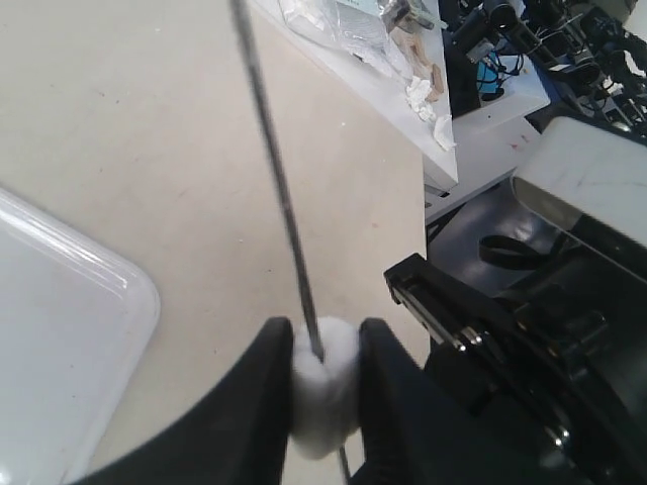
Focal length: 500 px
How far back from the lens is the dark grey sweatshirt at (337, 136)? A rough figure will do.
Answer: I can't tell, because I don't see any dark grey sweatshirt.
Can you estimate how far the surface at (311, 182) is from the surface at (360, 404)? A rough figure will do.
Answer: about 43 cm
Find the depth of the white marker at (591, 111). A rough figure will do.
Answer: I don't see the white marker anywhere in the frame.
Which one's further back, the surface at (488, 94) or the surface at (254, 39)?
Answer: the surface at (488, 94)
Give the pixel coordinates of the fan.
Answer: The camera can't see the fan from here.
